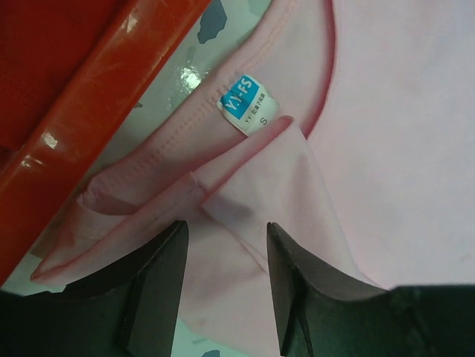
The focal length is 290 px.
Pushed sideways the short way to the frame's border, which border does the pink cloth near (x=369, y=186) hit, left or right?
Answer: right
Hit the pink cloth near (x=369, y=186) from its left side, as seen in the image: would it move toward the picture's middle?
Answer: no
